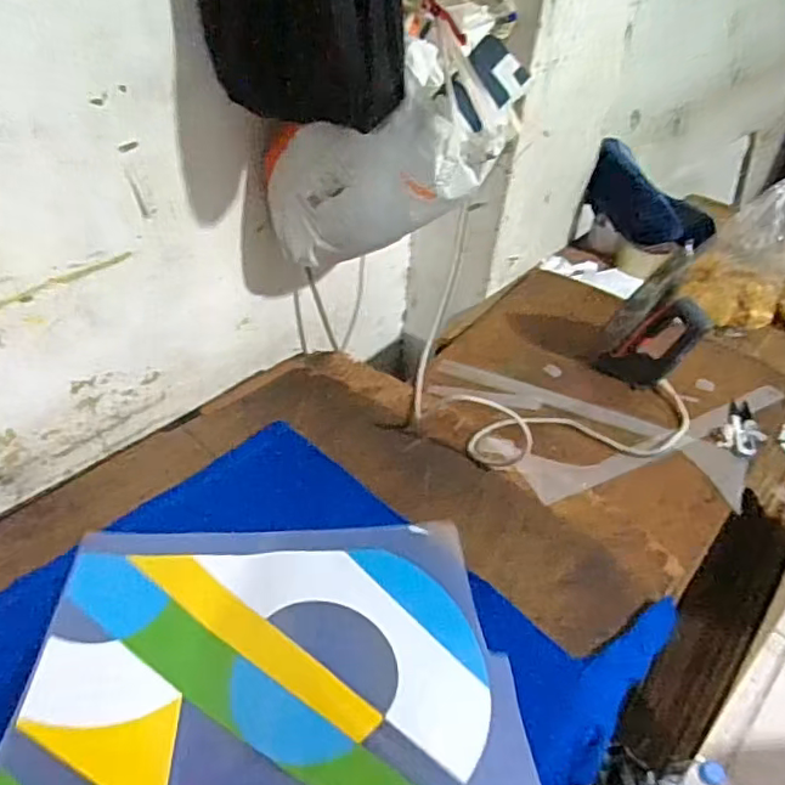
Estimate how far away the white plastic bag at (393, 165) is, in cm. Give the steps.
Edge pixels: (274, 232), (485, 88)
Physical size ≈ 30.6 cm
Size in the image = √((485 − 274)² + (232 − 88)²) = 255 px
Focal length ≈ 680 px
Distance from the camera = focal length × physical size / size in the image = 680 × 30.6 / 255 = 81.6 cm
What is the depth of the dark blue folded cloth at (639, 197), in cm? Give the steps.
Edge pixels: (600, 143), (712, 236)
Physical size ≈ 26.7 cm
Size in the image = √((712 − 600)² + (236 − 143)²) = 146 px
Distance from the camera = focal length × physical size / size in the image = 680 × 26.7 / 146 = 124.4 cm
